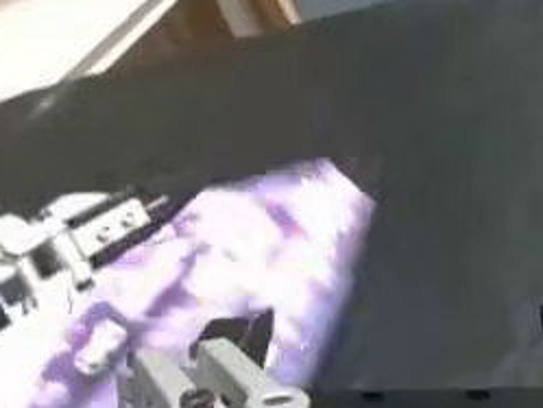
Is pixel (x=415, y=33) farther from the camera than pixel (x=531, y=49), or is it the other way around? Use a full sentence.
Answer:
Between pixel (x=531, y=49) and pixel (x=415, y=33), the one that lies farther from the camera is pixel (x=415, y=33).
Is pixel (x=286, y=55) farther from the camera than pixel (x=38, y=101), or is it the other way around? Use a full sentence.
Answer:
Between pixel (x=38, y=101) and pixel (x=286, y=55), the one that lies farther from the camera is pixel (x=38, y=101).
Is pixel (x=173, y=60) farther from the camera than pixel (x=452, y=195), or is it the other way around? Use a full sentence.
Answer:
Between pixel (x=452, y=195) and pixel (x=173, y=60), the one that lies farther from the camera is pixel (x=173, y=60).
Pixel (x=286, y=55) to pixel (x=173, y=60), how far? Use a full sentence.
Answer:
Pixel (x=286, y=55) and pixel (x=173, y=60) sit about 0.172 m from each other.
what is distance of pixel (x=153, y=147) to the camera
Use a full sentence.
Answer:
The camera depth at pixel (x=153, y=147) is 0.616 m.
